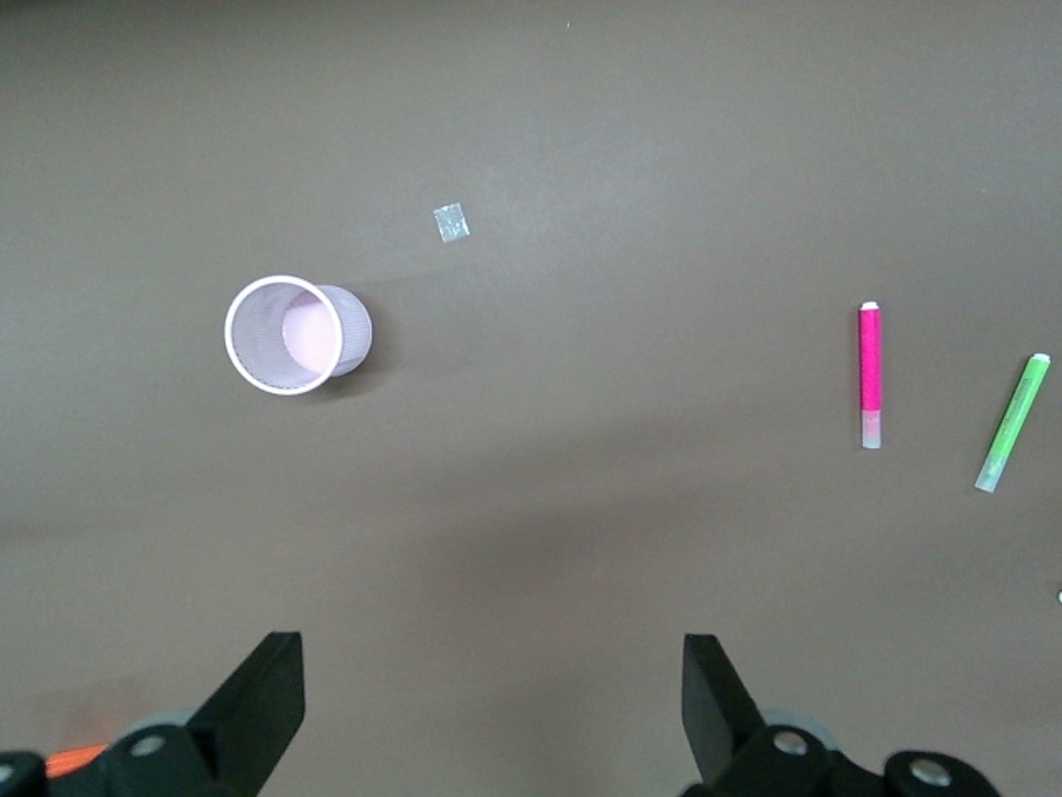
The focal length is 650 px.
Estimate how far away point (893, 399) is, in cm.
58.2
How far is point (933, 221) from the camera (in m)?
0.556
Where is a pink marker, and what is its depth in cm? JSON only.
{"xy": [868, 314], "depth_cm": 56.3}
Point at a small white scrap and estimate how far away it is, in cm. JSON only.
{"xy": [452, 223], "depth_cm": 56.3}
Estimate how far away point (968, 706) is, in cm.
62.8
